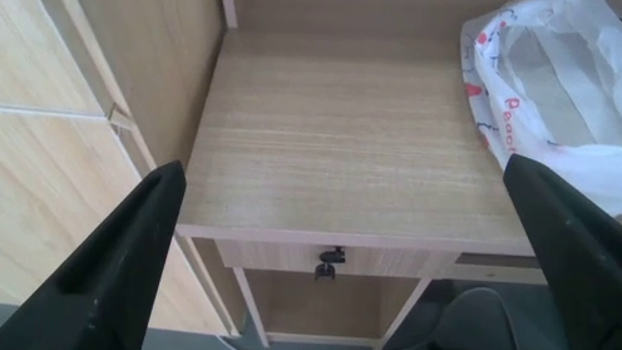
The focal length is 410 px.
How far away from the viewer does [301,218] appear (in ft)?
1.424

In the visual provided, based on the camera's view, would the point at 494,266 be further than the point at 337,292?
No

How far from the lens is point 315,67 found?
1.886 ft

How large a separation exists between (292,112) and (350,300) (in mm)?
618

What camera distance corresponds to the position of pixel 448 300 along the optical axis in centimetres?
111.1

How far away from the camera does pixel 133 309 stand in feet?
0.304

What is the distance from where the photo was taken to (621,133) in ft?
1.630

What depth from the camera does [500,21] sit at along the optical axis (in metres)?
0.549

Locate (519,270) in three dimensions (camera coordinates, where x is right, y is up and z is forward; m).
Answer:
(0.265, -0.121, 0.525)

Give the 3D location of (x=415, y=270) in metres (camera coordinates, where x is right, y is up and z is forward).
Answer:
(0.136, -0.124, 0.538)

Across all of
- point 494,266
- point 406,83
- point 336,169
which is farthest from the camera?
point 406,83

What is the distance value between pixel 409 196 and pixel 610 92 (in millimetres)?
317

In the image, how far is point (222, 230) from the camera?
0.429 meters

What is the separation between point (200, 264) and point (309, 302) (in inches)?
16.24

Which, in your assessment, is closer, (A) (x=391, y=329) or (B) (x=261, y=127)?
(B) (x=261, y=127)

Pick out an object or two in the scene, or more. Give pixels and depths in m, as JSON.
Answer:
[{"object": "bag", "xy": [567, 82], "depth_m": 0.565}]

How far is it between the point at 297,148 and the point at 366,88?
13.7 cm

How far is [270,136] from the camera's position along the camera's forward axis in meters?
0.498
